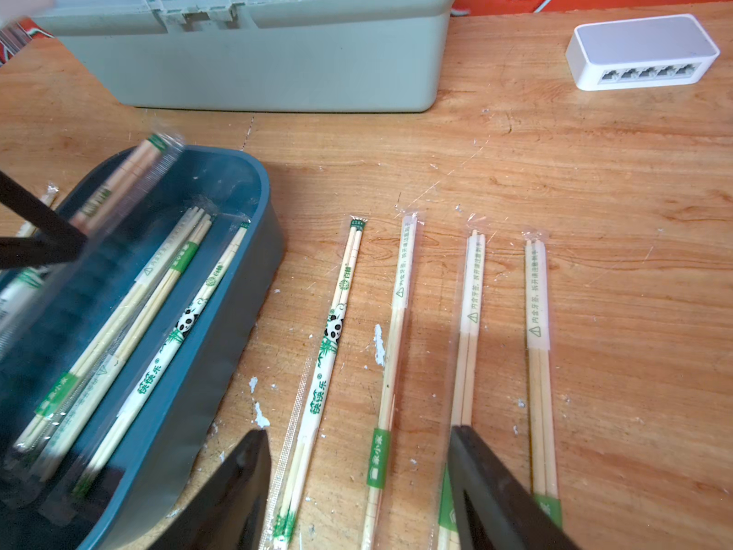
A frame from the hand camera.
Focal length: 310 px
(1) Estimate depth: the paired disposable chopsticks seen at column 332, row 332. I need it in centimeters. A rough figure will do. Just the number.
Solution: 22
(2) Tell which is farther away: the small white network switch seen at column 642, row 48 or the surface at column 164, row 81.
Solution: surface at column 164, row 81
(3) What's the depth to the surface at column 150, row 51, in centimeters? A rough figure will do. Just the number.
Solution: 30
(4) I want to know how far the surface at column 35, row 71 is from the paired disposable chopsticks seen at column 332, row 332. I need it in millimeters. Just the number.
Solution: 685
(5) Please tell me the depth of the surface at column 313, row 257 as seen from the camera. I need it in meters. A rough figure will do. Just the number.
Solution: 0.26
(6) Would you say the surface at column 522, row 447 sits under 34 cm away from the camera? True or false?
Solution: True
